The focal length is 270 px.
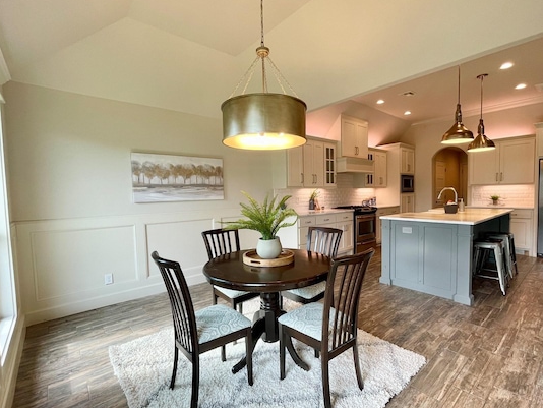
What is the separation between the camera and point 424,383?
1.86 m

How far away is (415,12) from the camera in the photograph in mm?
2420

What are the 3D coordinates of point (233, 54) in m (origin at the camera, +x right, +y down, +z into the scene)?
(-0.48, -1.92, 3.55)

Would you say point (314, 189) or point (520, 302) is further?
point (314, 189)

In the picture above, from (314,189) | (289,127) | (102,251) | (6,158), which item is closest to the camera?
(289,127)

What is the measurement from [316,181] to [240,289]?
12.6ft

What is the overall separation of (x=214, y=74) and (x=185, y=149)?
1.07 metres

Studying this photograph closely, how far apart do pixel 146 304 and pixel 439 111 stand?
670 cm

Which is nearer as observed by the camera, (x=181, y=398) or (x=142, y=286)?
(x=181, y=398)

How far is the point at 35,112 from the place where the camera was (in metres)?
2.90

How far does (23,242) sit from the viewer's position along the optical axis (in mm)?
2870

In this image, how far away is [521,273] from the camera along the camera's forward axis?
4.13 m

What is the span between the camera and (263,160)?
15.8 feet

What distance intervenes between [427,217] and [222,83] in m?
3.35

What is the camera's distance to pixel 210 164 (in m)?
4.11

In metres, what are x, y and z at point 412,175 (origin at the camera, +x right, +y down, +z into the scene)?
(3.66, -0.74, 6.99)

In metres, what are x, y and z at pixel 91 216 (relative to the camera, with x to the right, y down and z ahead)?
(-2.08, 0.14, 3.24)

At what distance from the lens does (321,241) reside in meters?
2.78

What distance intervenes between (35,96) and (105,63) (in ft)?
2.49

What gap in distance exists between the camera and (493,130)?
581 cm

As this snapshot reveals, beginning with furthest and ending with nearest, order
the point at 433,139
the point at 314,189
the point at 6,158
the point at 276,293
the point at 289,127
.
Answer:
the point at 433,139 > the point at 314,189 > the point at 6,158 > the point at 276,293 > the point at 289,127

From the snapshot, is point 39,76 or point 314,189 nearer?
point 39,76

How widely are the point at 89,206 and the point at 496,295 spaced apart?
16.4 ft
